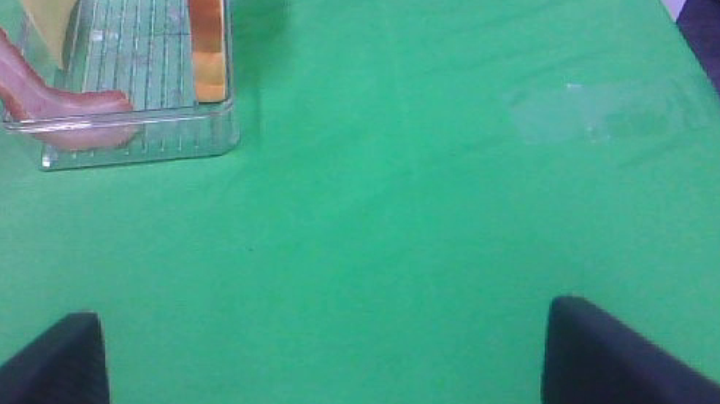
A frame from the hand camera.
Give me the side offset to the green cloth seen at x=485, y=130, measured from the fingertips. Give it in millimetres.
Right by 117 mm
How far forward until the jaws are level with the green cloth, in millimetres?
344 mm
